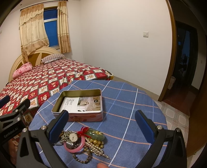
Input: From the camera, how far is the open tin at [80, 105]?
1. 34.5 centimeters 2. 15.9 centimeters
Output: 1.
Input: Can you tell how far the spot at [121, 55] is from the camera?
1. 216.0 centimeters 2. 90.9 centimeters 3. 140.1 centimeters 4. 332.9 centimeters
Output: 3.
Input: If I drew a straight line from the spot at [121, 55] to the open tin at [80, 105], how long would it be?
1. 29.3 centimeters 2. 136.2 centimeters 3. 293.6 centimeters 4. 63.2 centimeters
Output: 2.
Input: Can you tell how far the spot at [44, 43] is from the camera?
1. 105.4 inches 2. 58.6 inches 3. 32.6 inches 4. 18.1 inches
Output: 2.
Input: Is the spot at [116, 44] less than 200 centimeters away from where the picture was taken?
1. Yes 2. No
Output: 1.
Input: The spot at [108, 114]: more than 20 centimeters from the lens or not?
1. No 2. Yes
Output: 2.
